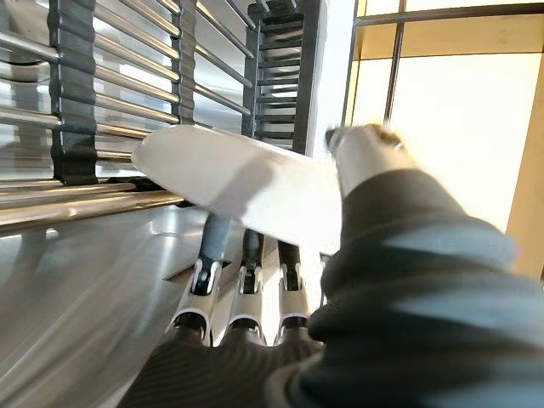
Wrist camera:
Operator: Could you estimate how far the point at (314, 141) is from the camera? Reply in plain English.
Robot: Approximately 289 millimeters.
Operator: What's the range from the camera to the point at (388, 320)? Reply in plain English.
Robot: 43 millimeters from the camera.
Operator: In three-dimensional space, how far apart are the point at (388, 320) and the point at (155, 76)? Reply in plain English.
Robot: approx 204 millimeters
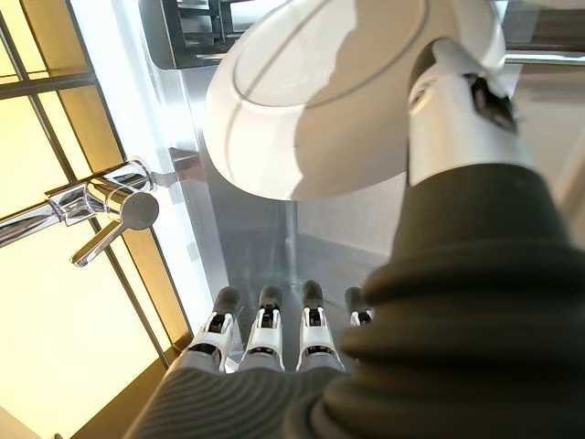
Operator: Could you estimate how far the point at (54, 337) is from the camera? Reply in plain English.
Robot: Approximately 395 millimeters.
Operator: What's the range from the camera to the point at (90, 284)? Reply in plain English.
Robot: 416 millimeters from the camera.
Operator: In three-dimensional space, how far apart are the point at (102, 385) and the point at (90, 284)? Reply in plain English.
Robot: approx 200 millimeters
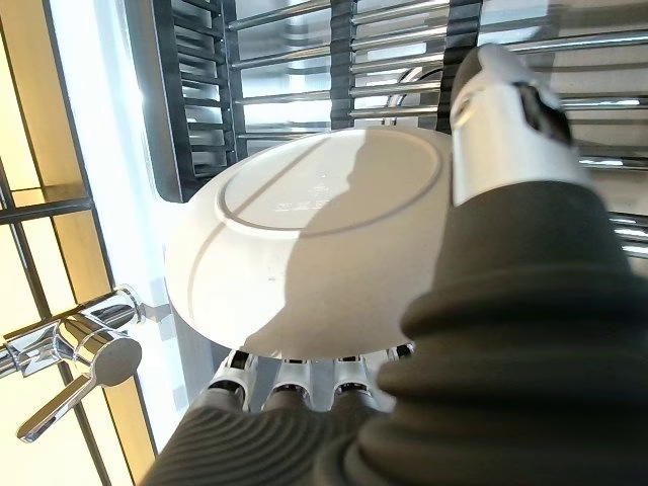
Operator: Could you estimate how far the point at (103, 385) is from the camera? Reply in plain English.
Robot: Approximately 246 millimeters.
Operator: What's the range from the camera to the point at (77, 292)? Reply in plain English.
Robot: 327 millimeters from the camera.
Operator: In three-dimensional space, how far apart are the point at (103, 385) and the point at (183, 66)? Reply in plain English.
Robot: approx 262 millimeters
